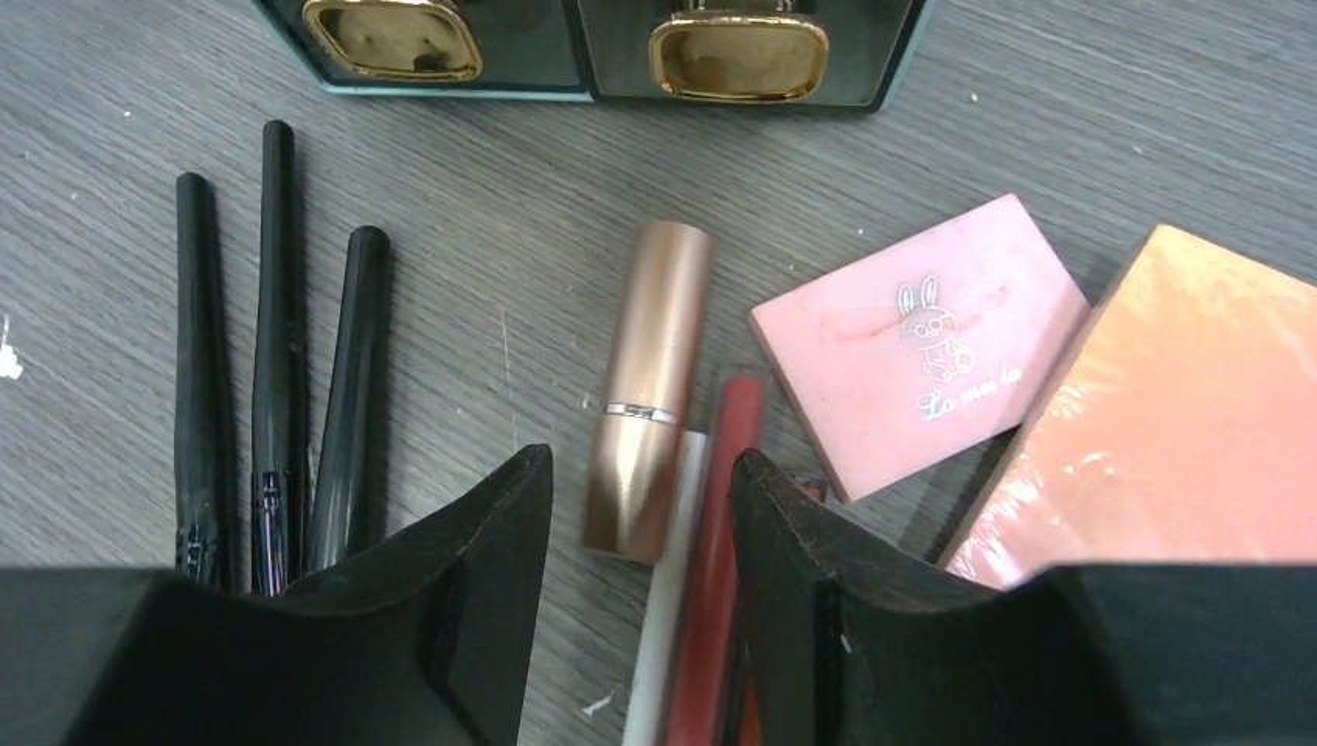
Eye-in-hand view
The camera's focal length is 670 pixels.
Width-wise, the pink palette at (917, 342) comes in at 5 centimetres.
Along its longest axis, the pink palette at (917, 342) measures 7 centimetres.
